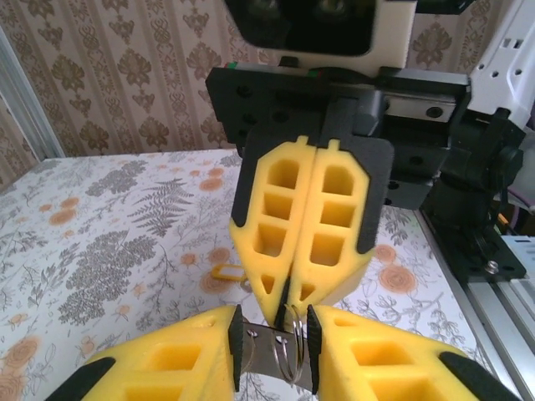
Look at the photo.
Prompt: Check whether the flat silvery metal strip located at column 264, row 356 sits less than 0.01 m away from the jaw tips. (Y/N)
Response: N.

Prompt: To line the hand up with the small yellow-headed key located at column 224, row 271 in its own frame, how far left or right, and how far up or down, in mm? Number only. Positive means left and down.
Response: 57, 172

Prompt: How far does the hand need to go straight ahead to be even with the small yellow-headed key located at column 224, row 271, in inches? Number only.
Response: 9

